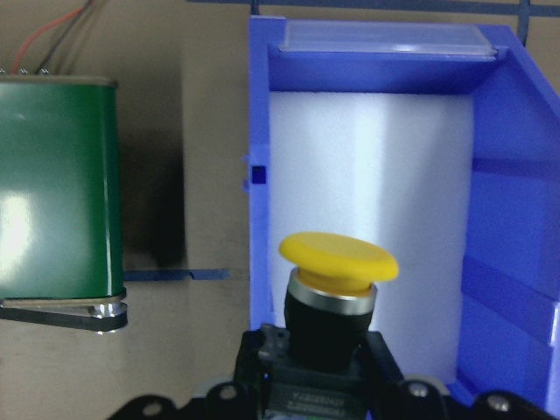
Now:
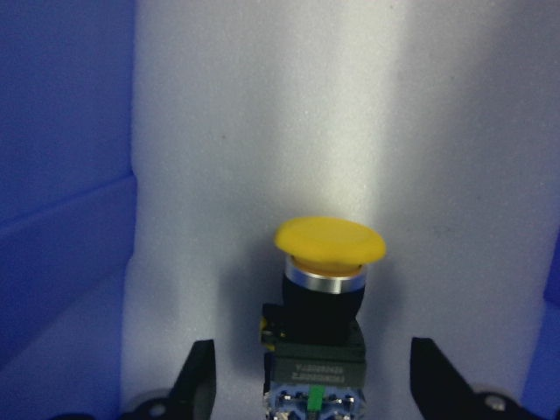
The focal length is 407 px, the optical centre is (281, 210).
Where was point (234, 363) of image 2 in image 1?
hidden
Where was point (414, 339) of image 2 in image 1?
on the gripper
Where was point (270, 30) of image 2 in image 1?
[323, 188]
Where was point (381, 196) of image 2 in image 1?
hidden
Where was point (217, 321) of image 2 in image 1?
hidden
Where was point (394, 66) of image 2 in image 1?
[378, 197]
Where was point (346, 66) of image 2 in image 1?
[358, 199]
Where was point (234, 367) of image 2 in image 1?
hidden
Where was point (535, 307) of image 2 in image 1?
[460, 296]
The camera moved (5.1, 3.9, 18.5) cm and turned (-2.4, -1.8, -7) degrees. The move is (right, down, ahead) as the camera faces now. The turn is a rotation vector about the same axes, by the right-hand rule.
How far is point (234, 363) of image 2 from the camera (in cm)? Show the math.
In image 1: hidden, so can't triangulate
Estimated depth ≈ 17.4 cm
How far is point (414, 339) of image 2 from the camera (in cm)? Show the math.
In image 1: it moves with the camera, so can't triangulate
Estimated depth ≈ 15.1 cm
